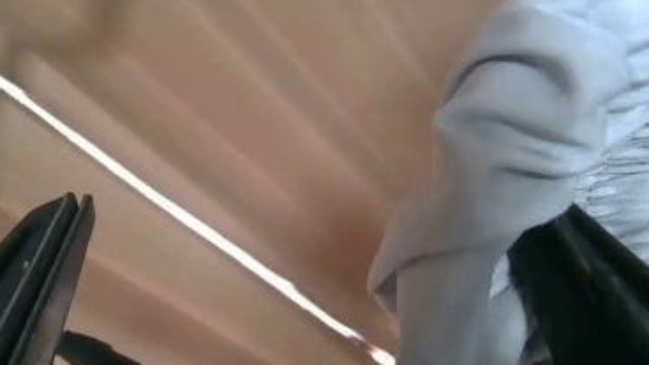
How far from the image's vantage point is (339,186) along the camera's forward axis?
0.962m

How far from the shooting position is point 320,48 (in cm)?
83.3

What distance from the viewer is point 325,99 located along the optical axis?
2.866 feet

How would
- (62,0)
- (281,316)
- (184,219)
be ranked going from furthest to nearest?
1. (281,316)
2. (184,219)
3. (62,0)

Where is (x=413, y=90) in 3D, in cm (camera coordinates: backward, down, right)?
(-98.6, -14.6, 14.2)

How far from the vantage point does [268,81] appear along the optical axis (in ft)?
2.607

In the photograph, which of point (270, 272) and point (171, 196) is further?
point (270, 272)

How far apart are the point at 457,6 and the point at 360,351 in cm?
66.1

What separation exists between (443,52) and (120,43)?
550mm

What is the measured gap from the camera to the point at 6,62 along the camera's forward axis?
557 millimetres

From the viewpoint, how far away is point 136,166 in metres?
0.686

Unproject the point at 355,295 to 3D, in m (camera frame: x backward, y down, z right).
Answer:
(-1.100, 0.216, 0.058)

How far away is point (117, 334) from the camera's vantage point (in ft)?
2.560

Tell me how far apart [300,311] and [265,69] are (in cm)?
42.7

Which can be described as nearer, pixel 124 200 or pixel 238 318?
pixel 124 200

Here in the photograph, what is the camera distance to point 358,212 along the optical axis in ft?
3.348

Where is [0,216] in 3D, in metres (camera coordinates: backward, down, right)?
(-0.650, 0.039, -0.385)

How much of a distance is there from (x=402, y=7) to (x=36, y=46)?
0.537 m

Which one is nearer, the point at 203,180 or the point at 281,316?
the point at 203,180

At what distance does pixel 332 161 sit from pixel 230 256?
8.90 inches

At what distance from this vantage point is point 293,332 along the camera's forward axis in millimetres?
1015

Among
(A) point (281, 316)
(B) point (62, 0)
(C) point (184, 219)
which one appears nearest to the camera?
(B) point (62, 0)

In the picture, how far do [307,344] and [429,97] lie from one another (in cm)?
48.8
